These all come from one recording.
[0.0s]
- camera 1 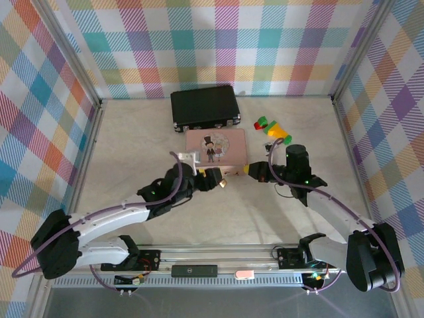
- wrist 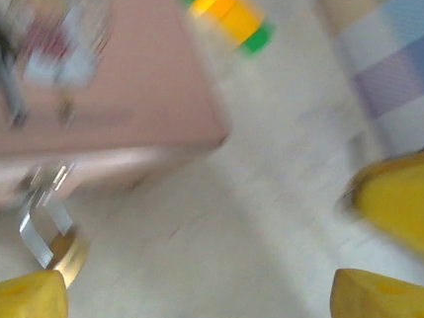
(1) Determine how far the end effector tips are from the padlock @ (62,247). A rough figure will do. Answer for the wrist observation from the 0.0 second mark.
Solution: 16 cm
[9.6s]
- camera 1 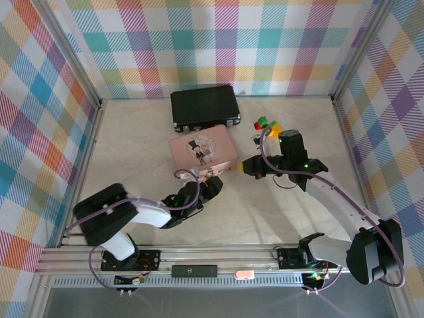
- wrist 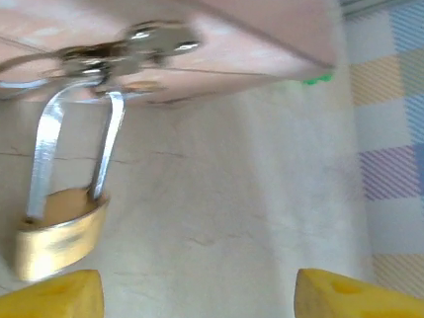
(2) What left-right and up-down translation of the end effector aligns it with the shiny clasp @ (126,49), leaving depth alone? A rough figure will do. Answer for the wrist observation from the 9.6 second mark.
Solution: 2 cm left; 5 cm up
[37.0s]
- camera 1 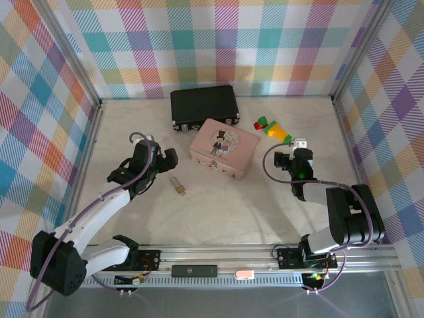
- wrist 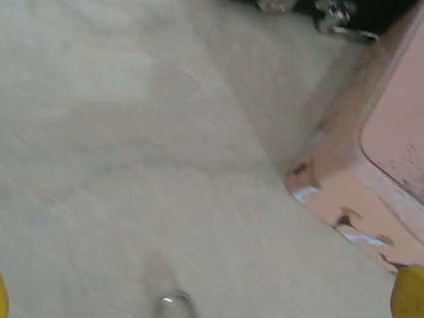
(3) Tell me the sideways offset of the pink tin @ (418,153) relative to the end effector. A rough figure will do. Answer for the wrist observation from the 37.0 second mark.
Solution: 12 cm right
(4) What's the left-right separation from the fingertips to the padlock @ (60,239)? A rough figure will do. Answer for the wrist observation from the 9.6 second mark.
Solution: 4 cm left
